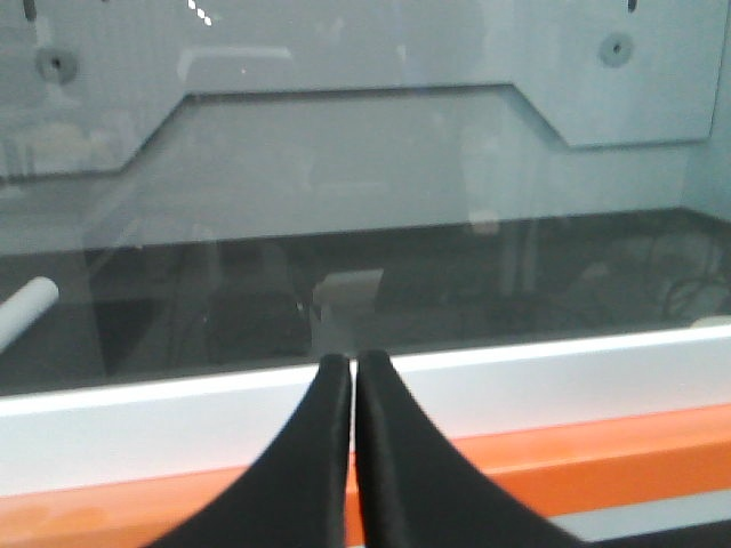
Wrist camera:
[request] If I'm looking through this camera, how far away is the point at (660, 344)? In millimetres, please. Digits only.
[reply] 234
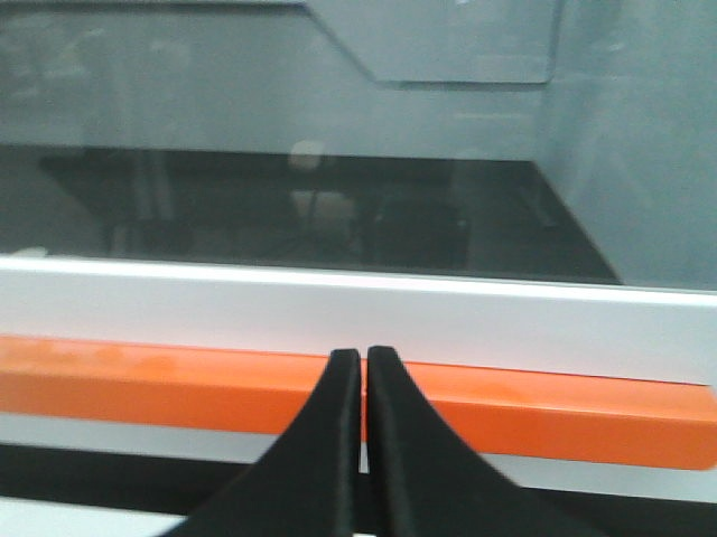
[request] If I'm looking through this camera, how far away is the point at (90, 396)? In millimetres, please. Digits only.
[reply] 225
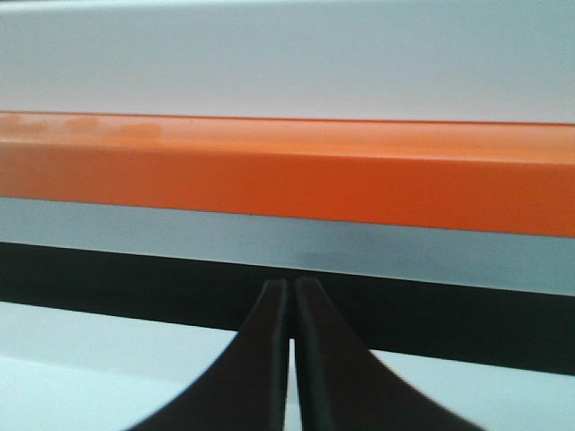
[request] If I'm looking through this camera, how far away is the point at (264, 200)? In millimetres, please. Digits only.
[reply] 133
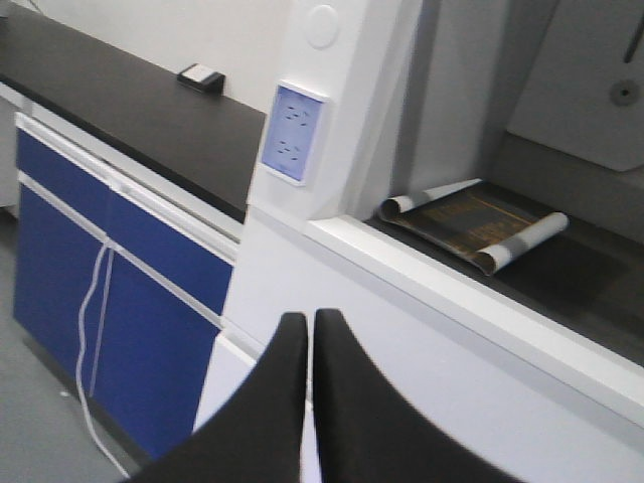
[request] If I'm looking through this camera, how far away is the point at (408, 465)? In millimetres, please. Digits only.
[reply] 61
